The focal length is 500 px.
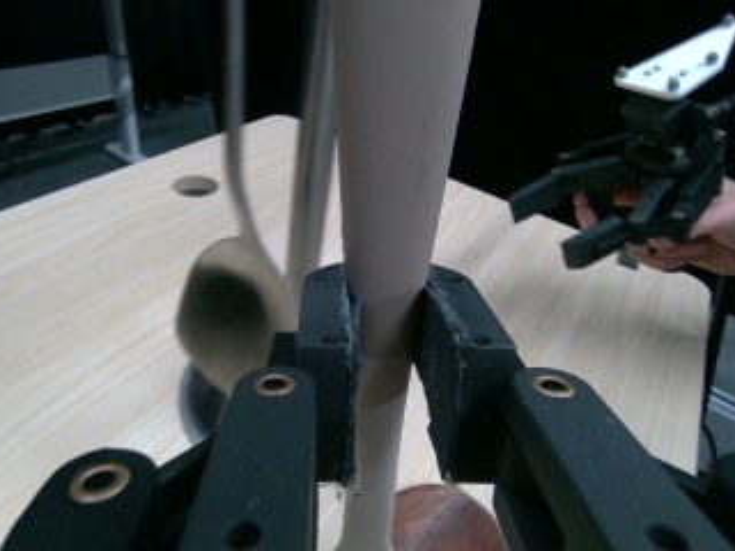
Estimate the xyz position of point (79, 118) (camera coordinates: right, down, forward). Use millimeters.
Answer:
(-1243, -678, 2071)

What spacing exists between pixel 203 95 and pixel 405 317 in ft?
8.936

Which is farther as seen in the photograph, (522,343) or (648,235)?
(522,343)

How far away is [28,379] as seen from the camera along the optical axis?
317 mm

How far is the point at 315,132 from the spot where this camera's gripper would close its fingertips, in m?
0.137

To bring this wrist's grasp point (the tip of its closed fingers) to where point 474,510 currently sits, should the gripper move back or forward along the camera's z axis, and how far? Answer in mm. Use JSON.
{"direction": "forward", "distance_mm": 172}

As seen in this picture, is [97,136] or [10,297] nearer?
[10,297]

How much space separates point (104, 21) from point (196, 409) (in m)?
1.808

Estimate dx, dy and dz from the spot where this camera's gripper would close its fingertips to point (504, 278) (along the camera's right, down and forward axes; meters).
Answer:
(0.132, -0.004, 0.393)

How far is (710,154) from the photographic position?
0.334 meters

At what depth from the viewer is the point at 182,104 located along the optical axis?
2.423 m

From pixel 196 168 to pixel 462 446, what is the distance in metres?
0.566

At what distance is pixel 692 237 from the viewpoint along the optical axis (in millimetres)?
358

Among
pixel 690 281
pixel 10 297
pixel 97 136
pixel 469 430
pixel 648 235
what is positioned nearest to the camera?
pixel 469 430

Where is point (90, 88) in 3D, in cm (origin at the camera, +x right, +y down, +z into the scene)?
(-96.5, -65.2, 167.6)

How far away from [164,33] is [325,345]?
8.288 feet

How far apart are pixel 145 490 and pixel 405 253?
52 mm

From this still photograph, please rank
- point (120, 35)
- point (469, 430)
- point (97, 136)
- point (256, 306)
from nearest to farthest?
1. point (469, 430)
2. point (256, 306)
3. point (120, 35)
4. point (97, 136)

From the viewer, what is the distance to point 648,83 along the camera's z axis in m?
0.333

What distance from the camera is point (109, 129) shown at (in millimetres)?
2086

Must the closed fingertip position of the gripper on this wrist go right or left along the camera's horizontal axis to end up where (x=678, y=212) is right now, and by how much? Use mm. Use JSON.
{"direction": "right", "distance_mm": 191}

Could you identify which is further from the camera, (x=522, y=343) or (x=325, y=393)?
(x=522, y=343)

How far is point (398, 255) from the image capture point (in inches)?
3.38

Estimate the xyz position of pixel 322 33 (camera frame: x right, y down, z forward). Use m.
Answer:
(-0.018, -0.098, 0.200)

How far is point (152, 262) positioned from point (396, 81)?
41.5 cm

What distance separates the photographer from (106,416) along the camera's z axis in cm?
30.7

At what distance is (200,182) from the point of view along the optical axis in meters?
0.556
